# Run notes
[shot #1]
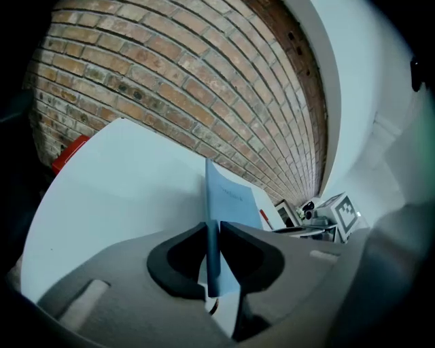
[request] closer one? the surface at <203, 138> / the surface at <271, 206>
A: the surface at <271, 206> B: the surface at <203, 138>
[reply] B
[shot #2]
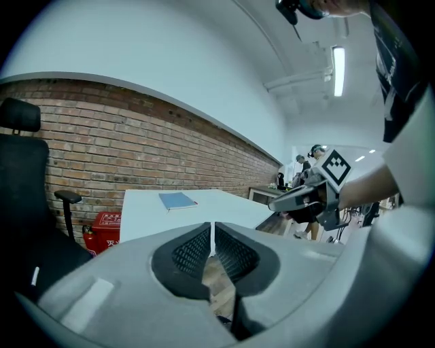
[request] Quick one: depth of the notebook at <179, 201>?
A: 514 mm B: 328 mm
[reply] A
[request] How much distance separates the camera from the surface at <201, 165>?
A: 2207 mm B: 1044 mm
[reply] B
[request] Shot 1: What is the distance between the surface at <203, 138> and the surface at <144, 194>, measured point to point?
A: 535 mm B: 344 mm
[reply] B
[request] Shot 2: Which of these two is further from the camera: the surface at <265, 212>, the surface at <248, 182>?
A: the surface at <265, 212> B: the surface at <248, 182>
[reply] B
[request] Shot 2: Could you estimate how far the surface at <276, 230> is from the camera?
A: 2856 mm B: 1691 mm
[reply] B
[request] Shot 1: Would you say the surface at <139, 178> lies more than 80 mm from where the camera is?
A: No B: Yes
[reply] B
